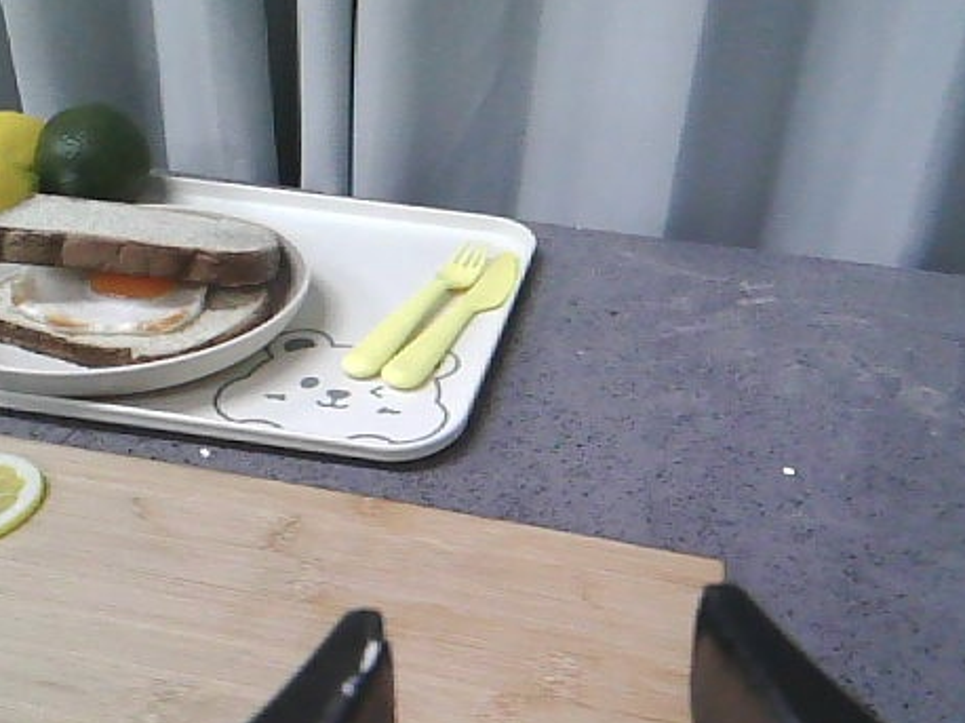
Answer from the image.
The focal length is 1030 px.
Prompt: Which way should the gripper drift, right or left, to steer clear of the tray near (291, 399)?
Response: right

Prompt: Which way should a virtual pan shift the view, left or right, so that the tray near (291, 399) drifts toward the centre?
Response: left

